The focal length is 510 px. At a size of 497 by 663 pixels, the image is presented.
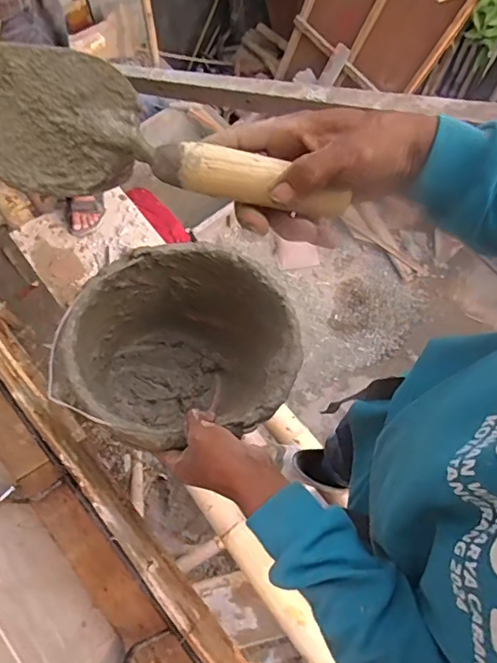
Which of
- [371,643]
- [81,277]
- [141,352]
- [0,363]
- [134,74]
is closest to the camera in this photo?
[371,643]

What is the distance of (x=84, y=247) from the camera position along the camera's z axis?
60.87 inches

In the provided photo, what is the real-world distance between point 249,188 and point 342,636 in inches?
12.83

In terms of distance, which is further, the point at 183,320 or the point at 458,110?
the point at 183,320

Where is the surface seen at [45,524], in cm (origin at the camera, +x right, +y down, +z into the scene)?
(-23.9, 22.7, 59.8)

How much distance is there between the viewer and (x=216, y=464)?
43.2 centimetres

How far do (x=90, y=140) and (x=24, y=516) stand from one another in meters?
0.425

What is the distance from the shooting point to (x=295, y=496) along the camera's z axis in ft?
1.418

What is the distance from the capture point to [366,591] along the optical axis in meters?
0.376

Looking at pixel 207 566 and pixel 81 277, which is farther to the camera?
pixel 207 566

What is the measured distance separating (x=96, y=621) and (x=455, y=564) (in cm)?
41.9

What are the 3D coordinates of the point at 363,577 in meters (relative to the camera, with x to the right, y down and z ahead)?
(0.087, 0.185, 0.384)

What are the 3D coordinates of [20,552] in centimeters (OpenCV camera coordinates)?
(-22.1, 21.5, 49.4)

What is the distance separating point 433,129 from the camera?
0.347 m

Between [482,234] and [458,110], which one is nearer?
[482,234]

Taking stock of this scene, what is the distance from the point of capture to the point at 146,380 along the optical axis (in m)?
0.671

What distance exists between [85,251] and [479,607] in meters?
1.467

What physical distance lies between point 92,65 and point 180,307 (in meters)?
0.366

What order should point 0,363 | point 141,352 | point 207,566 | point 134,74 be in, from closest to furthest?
point 0,363 → point 141,352 → point 134,74 → point 207,566

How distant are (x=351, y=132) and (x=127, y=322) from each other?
39.4 cm

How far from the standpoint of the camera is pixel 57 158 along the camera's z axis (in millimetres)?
342

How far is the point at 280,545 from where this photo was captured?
416 mm

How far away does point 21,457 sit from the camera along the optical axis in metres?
0.636
